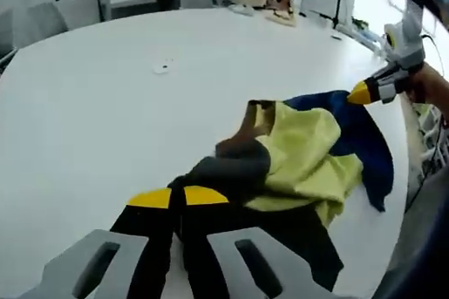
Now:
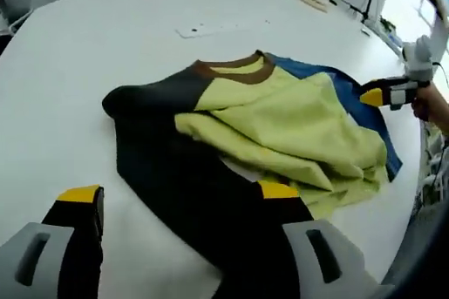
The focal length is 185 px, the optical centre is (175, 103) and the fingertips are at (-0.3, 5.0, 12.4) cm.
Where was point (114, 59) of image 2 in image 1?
[95, 100]
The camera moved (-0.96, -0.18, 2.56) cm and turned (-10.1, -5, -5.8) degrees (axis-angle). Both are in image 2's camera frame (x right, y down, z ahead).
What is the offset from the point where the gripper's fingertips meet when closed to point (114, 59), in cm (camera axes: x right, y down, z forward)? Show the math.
Same point in image 1: (95, 100)
Lens distortion: small
Corrected for the turn = (95, 100) rotated by (10.1, 5, 5.8) degrees = (114, 60)
Parallax in y = 60 - 59 = 1 px, too small to triangulate
Depth ≈ 27.8 cm
Right of the camera ≈ -9.7 cm
Down from the camera ≈ -7.0 cm
Offset = (right, down, depth) - fingertips = (-9.7, -7.0, 27.8) - (-0.3, 5.0, 12.4) = (-9.4, -12.0, 15.4) cm
Between the fingers? no
